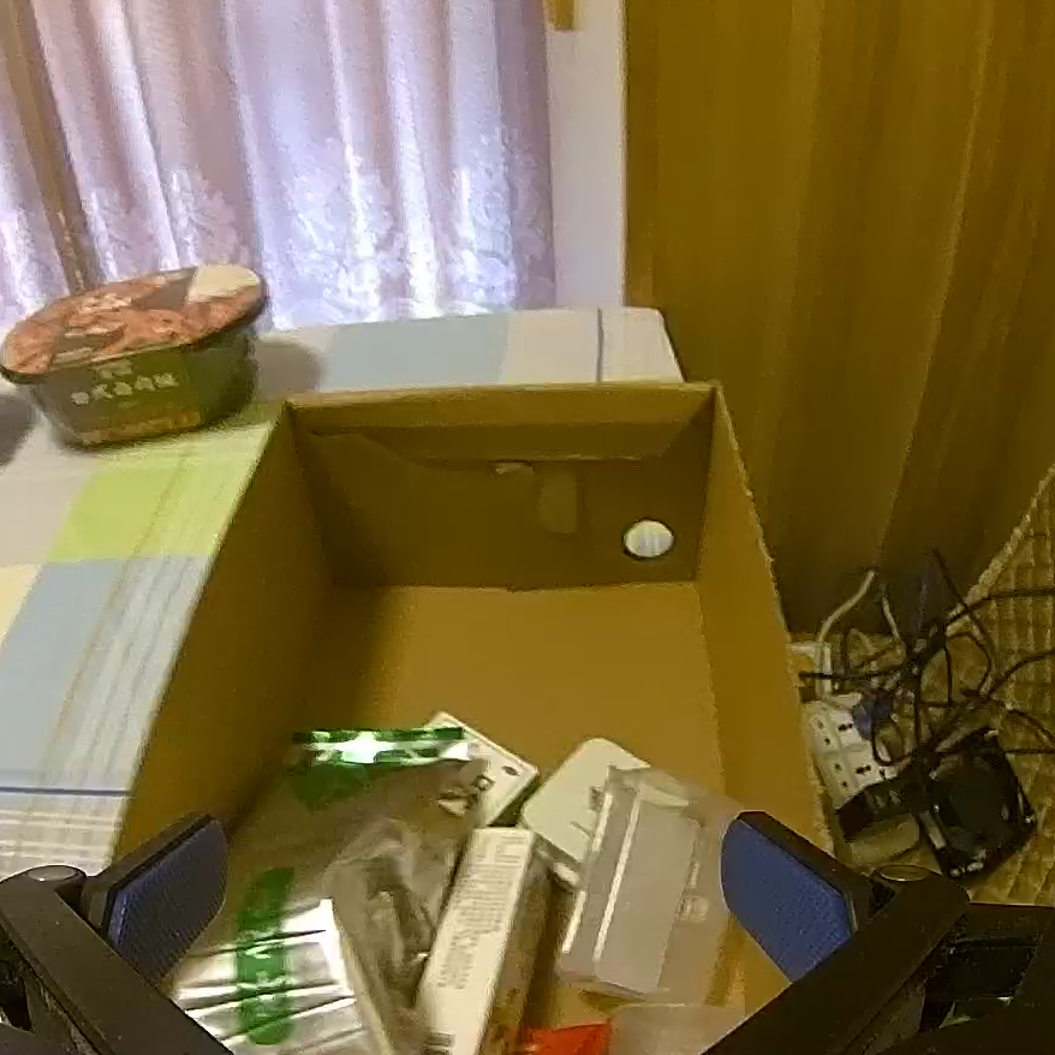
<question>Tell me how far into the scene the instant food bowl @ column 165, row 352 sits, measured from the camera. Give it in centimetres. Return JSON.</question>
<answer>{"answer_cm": 58.5}</answer>
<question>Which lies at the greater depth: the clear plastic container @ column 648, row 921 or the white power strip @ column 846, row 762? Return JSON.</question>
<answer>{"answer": "white power strip"}</answer>
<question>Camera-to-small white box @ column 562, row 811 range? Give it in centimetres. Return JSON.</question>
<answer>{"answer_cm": 37.1}</answer>
